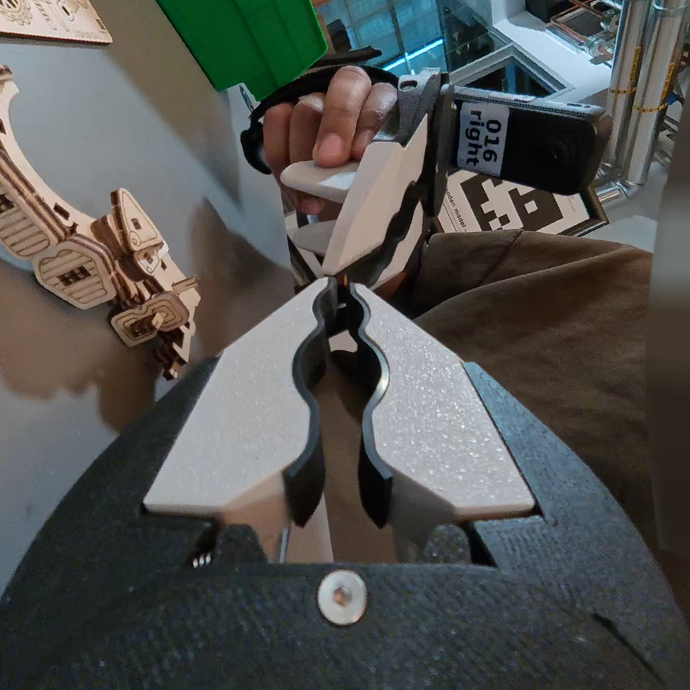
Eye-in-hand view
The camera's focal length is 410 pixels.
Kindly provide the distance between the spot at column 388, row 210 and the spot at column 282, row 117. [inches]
~4.2 inches
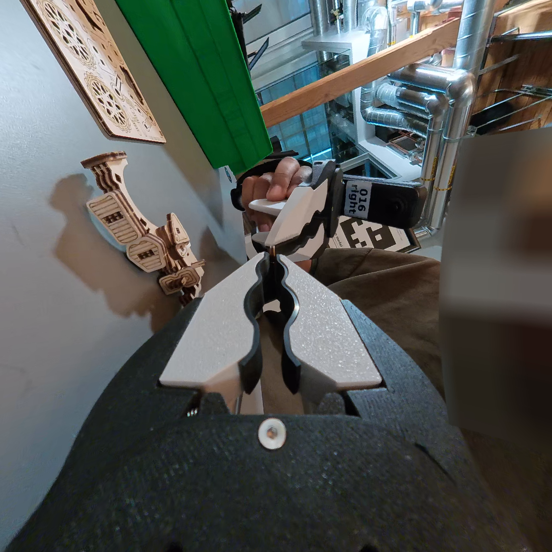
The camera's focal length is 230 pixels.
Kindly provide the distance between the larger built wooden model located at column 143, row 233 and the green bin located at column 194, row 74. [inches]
~11.1 inches
